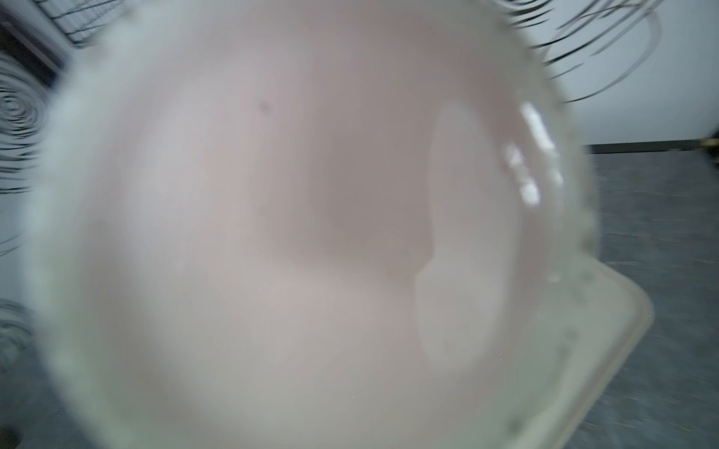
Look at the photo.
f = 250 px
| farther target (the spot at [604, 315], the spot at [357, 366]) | The spot at [604, 315] |
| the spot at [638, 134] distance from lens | 398 millimetres |
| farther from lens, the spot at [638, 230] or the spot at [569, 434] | The spot at [638, 230] |
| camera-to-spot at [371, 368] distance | 156 millimetres |
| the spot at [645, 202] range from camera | 341 millimetres |
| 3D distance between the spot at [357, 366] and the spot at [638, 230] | 446 millimetres |
